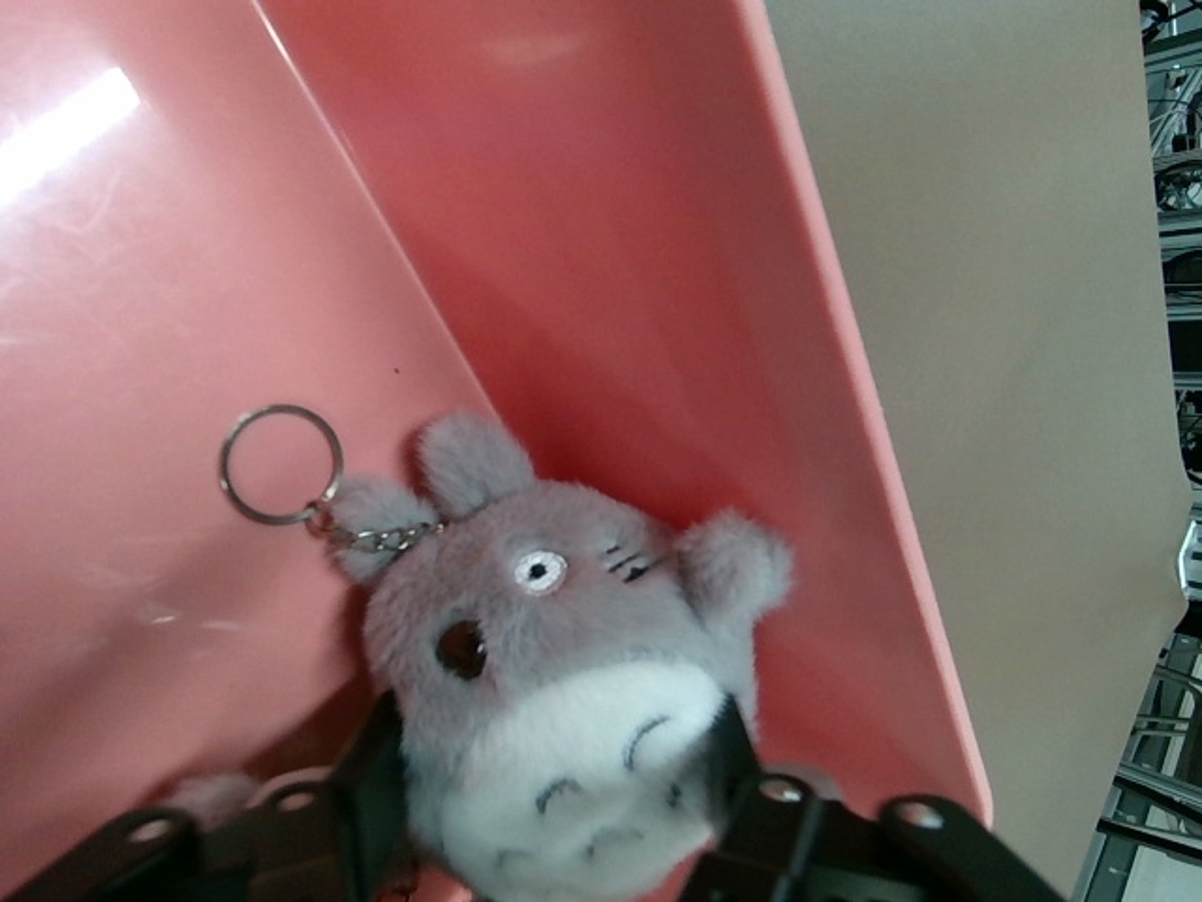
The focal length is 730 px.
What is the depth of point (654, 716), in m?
0.130
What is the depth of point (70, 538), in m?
0.126
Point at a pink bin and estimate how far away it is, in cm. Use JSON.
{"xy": [382, 215], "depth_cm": 15.4}
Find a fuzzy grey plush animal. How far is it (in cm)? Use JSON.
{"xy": [560, 643], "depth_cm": 13.0}
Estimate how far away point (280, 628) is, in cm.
15.1
